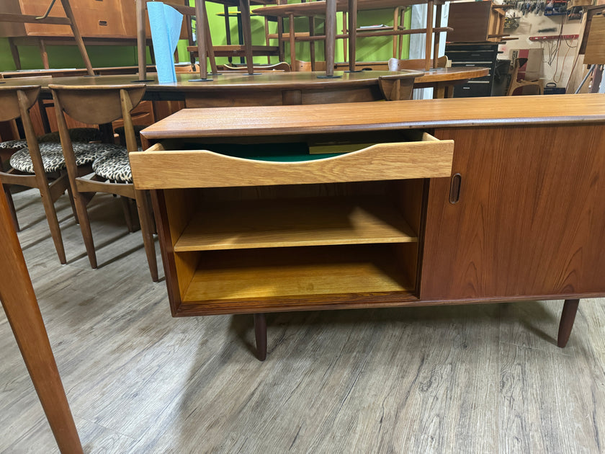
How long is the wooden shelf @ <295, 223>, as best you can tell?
0.67 meters
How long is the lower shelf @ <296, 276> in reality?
0.67 meters
